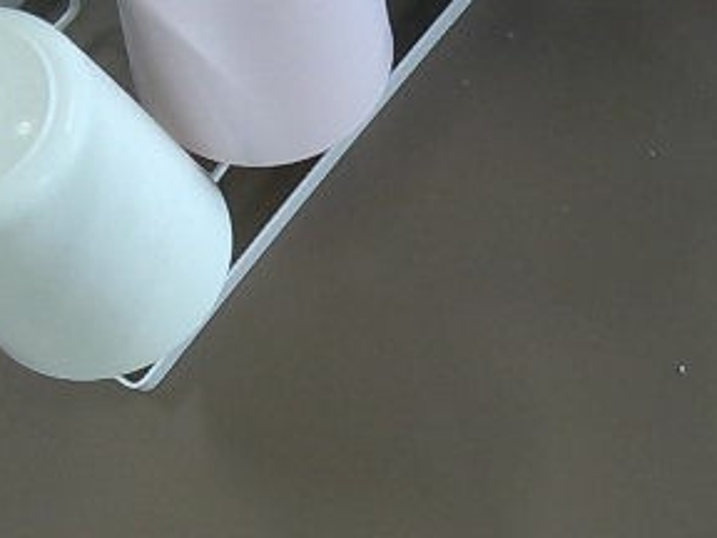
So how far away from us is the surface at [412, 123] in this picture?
42.0 cm
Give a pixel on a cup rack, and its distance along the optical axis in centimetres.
[317, 180], 41.7 cm
